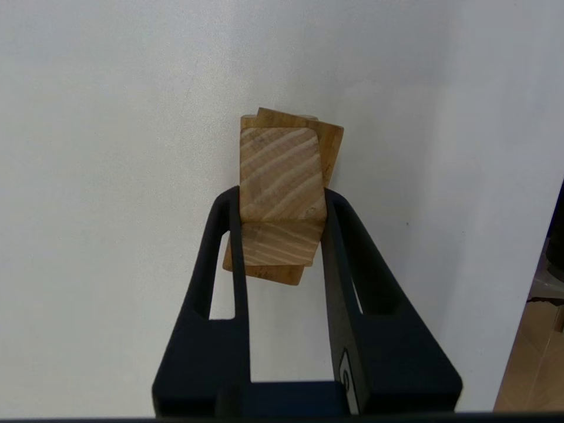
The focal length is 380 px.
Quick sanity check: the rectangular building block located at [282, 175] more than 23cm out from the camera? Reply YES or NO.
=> NO
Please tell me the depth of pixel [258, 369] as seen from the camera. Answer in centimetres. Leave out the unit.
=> 19.5
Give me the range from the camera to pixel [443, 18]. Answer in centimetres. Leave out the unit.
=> 15.4
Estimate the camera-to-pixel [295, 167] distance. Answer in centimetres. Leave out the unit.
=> 12.1
